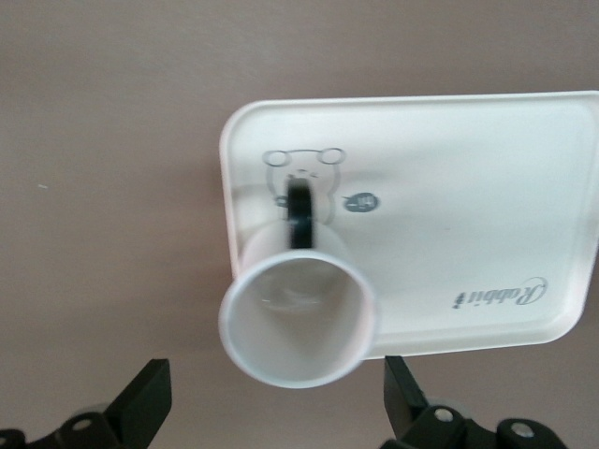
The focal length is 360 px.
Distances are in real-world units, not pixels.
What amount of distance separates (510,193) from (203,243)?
251mm

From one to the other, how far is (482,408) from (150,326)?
0.332 m

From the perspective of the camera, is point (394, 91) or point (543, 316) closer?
point (394, 91)

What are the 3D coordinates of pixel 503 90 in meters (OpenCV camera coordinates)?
(0.151, -0.104, 0.270)

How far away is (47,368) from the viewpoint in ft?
1.019

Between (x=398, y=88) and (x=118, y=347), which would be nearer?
(x=398, y=88)

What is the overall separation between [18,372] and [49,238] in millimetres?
131

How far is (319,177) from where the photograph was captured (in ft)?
0.907

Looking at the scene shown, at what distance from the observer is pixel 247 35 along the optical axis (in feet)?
0.805

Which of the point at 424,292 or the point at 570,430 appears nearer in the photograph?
the point at 424,292

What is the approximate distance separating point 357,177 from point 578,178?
0.606 ft

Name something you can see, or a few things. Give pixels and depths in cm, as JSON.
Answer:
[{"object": "cup", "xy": [298, 320], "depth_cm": 29.8}]

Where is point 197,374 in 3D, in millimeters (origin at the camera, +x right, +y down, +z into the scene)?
(-94, 132, 325)

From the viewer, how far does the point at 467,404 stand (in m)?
0.361

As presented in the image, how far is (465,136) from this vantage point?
0.275 meters

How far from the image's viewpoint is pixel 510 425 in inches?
3.87

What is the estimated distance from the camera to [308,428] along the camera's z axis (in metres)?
0.355

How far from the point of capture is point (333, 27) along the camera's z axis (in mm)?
248
